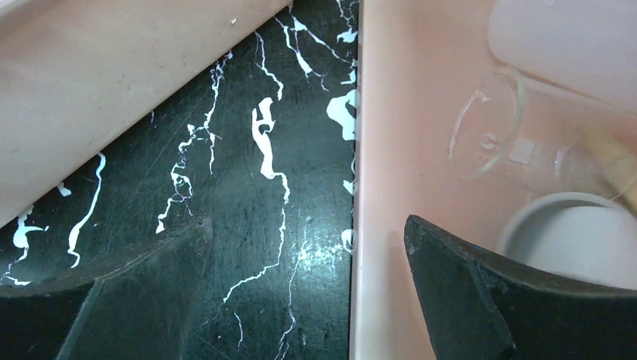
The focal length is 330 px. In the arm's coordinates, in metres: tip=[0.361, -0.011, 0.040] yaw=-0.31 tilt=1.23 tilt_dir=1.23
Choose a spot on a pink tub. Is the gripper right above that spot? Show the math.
Pink tub: pixel (398, 112)
Spot straight below the gripper: (304, 233)
Error right in the image ≈ 0.054 m
Error up in the image ≈ 0.070 m
Image right, in the arm's axes = (cos(yaw), sin(yaw)) = (cos(-0.31), sin(-0.31)) = (0.952, -0.305)
Image up, in the arm's axes = (-sin(yaw), cos(yaw)) = (0.305, 0.952)
Move = error right × image right + error up × image up = 0.054 × (0.952, -0.305) + 0.070 × (0.305, 0.952) = (0.073, 0.050) m
Target = tip + move = (0.361, -0.011) + (0.073, 0.050) = (0.434, 0.039) m
Length of the move = √(0.073² + 0.050²) = 0.088 m
Lined up (within 0.02 m)? 0.088 ≥ 0.02, so no
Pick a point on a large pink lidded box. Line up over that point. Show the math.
Large pink lidded box: pixel (113, 75)
Spot straight below the gripper: (304, 233)
Error right in the image ≈ -0.083 m
Error up in the image ≈ 0.054 m
Image right, in the arm's axes = (cos(yaw), sin(yaw)) = (cos(-0.31), sin(-0.31)) = (0.952, -0.305)
Image up, in the arm's axes = (-sin(yaw), cos(yaw)) = (0.305, 0.952)
Move = error right × image right + error up × image up = -0.083 × (0.952, -0.305) + 0.054 × (0.305, 0.952) = (-0.063, 0.077) m
Target = tip + move = (0.361, -0.011) + (-0.063, 0.077) = (0.298, 0.066) m
Length of the move = √((-0.063)² + 0.077²) = 0.099 m
Lined up before the move (within 0.02 m)? 0.099 ≥ 0.02, so no
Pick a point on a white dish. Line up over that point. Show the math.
White dish: pixel (572, 240)
Spot straight below the gripper: (304, 233)
Error right in the image ≈ 0.133 m
Error up in the image ≈ -0.007 m
Image right, in the arm's axes = (cos(yaw), sin(yaw)) = (cos(-0.31), sin(-0.31)) = (0.952, -0.305)
Image up, in the arm's axes = (-sin(yaw), cos(yaw)) = (0.305, 0.952)
Move = error right × image right + error up × image up = 0.133 × (0.952, -0.305) + (-0.007) × (0.305, 0.952) = (0.124, -0.047) m
Target = tip + move = (0.361, -0.011) + (0.124, -0.047) = (0.485, -0.058) m
Length of the move = √(0.124² + (-0.047)²) = 0.133 m
Lined up before the move (within 0.02 m)? 0.133 ≥ 0.02, so no
